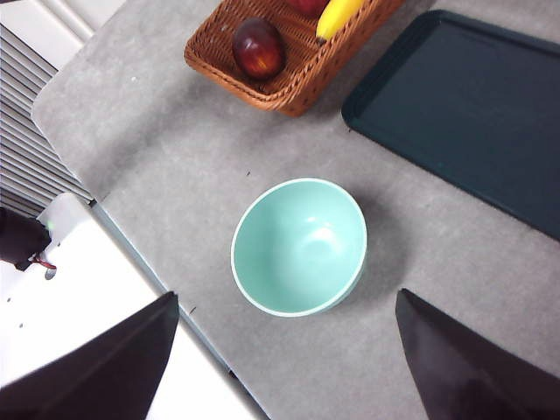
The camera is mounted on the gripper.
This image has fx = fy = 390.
distance, fingertips to the teal bowl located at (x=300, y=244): 9.7 inches.
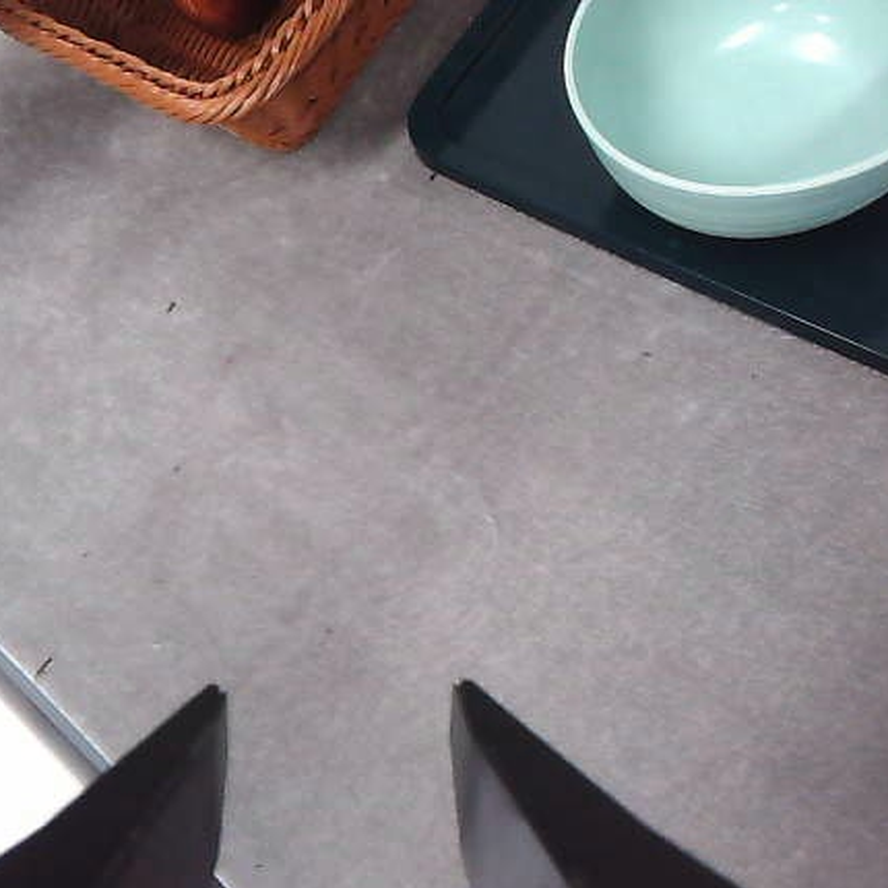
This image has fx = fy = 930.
distance, fingertips to the tray located at (x=880, y=288): 10.2 inches.
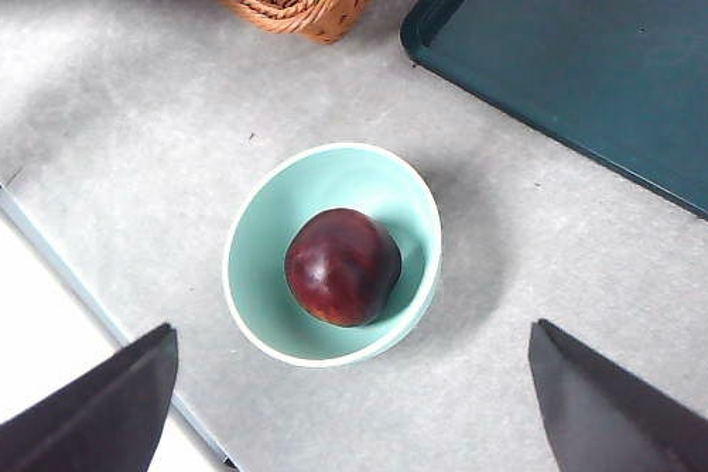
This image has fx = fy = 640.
distance, fingertips to the teal bowl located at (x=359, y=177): 9.1 inches.
